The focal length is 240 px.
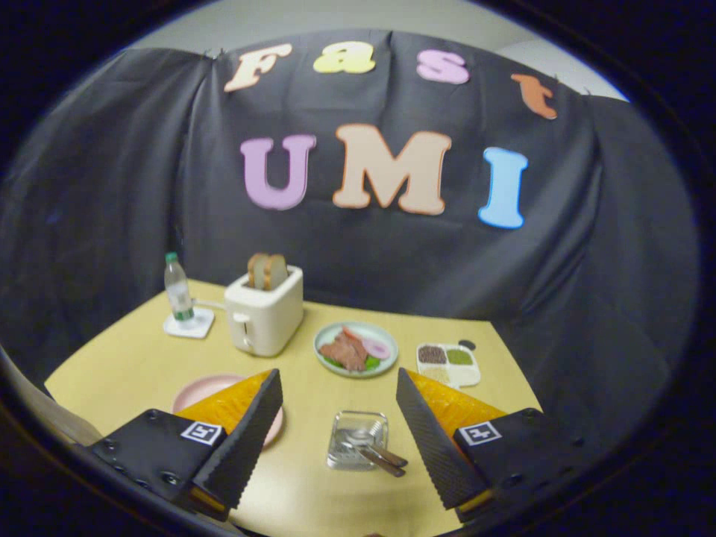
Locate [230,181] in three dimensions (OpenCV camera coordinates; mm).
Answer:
(-461, -370, 753)

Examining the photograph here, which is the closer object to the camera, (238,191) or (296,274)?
(296,274)

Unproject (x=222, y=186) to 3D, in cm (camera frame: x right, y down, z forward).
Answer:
(-50.0, -35.7, 76.5)

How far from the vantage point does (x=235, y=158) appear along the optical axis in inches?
28.20

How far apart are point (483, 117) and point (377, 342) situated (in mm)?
823

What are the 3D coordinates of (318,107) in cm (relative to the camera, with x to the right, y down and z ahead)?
(-11.7, -59.2, 61.0)

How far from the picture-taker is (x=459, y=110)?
1.760 feet

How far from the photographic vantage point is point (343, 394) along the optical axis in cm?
43.4

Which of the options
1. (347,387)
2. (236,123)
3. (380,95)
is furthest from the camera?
(236,123)

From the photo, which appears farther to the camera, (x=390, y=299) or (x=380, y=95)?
(x=390, y=299)

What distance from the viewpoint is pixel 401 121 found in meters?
0.592

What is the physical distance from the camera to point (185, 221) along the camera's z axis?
833mm

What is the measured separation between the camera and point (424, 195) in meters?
0.671

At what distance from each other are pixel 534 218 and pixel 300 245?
77.6cm

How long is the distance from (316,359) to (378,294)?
1.213 feet

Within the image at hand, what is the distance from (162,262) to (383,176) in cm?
99.3

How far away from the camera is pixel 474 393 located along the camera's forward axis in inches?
17.38

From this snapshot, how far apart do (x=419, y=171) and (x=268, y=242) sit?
1.869 feet

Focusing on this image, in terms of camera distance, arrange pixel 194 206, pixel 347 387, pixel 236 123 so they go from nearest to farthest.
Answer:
1. pixel 347 387
2. pixel 236 123
3. pixel 194 206

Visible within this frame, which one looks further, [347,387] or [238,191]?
[238,191]

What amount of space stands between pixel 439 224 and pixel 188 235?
3.241ft

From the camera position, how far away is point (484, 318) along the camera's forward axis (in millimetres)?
776

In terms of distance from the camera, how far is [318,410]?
1.263ft
